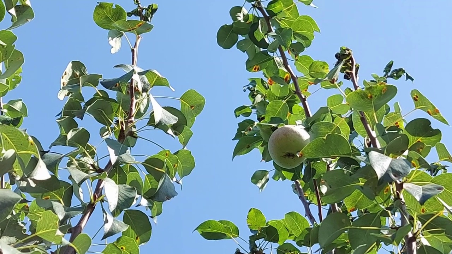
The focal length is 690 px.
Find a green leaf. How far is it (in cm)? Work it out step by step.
Location: (327, 147)
Edges: (300, 152), (349, 144)
Size in pixels = sqrt((349 - 300)^2 + (152 - 144)^2) = 50 px
Real size ≈ 6.7 cm
Distance from the camera = focal length * real size / size in pixels = 690 * 6.7 / 50 = 92.5 cm
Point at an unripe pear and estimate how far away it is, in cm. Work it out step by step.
Location: (288, 145)
Edges: (279, 165), (296, 125)
Size in pixels = sqrt((296 - 279)^2 + (165 - 125)^2) = 43 px
Real size ≈ 7.0 cm
Distance from the camera = focal length * real size / size in pixels = 690 * 7.0 / 43 = 112.3 cm
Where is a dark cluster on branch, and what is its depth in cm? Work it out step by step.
Location: (347, 62)
Edges: (341, 47), (350, 79)
Size in pixels = sqrt((350 - 341)^2 + (79 - 47)^2) = 33 px
Real size ≈ 5.4 cm
Distance from the camera = focal length * real size / size in pixels = 690 * 5.4 / 33 = 112.9 cm
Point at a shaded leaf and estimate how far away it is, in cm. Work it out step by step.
Location: (423, 191)
Edges: (403, 188), (443, 189)
Size in pixels = sqrt((443 - 403)^2 + (189 - 188)^2) = 40 px
Real size ≈ 5.0 cm
Distance from the camera = focal length * real size / size in pixels = 690 * 5.0 / 40 = 86.2 cm
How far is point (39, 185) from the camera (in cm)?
94.6
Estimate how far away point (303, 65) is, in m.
1.268
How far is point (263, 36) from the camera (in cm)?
123.3
